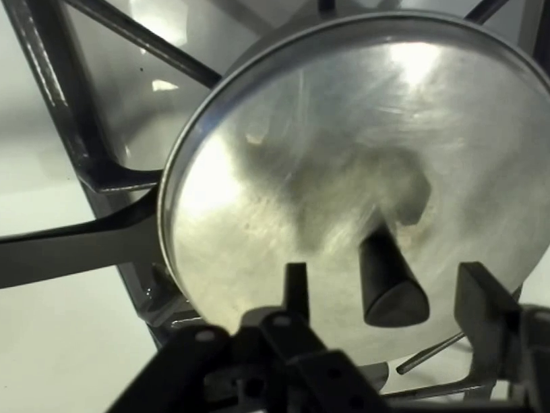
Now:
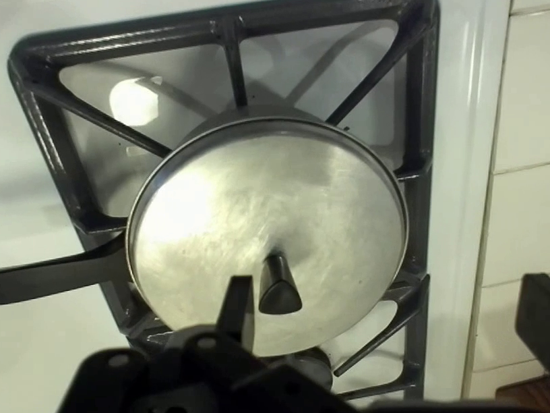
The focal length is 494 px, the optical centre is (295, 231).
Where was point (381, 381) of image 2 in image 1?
[449, 379]
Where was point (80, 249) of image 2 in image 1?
[89, 214]
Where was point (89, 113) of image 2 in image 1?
[102, 10]
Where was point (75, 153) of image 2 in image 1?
[80, 76]
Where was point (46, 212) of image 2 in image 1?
[42, 160]
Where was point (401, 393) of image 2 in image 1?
[461, 395]
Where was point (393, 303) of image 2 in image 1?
hidden
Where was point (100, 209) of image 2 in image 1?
[114, 158]
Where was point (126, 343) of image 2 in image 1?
[145, 329]
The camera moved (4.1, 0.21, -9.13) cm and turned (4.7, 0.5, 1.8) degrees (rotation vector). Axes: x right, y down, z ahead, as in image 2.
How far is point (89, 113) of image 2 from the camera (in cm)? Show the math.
In image 1: (102, 10)
Lens distortion: small
Without the rotation = (102, 10) rotated by (-4.7, -0.5, -1.8) degrees = (97, 62)
Shift in y = 62 - 113 = -51 px
Pixels from centre = 62 - 231 = -169 px
Depth = (focal length × move down - pixels from centre × move ahead) / shift = (494 × 0.21 - (-169) × (-9.13)) / (-51) = (103.74 - 1542.97) / (-51) = -1439.23 / (-51) = 28.2 cm
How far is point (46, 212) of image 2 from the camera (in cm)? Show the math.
In image 1: (42, 160)
Lens distortion: small
Without the rotation = (42, 160) rotated by (-4.7, -0.5, -1.8) degrees = (37, 209)
Shift in x = 37 - 46 = -9 px, too small to triangulate
Estimated depth ≈ 35.0 cm
